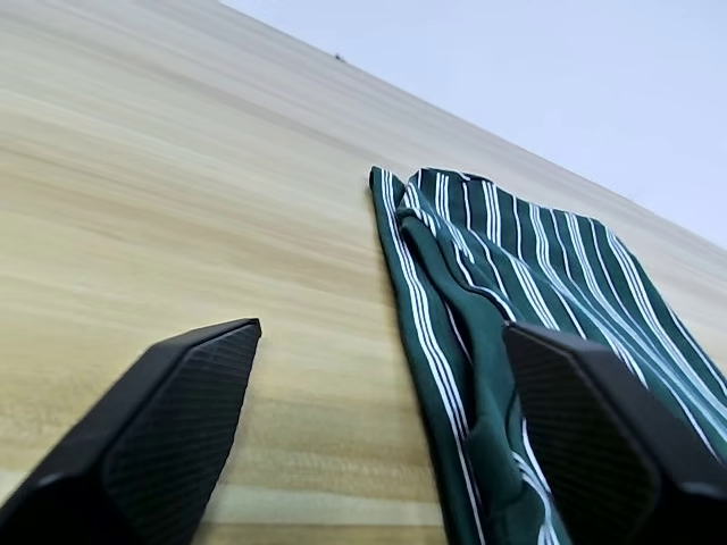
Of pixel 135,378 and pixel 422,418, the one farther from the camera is pixel 422,418.
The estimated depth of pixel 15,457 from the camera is 6.7 centimetres.
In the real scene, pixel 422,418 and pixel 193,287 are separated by 9.4 centimetres, point to point.
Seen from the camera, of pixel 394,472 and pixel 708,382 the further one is pixel 708,382.
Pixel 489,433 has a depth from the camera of 11.2 centimetres.
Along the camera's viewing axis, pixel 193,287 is 12.2 centimetres out.
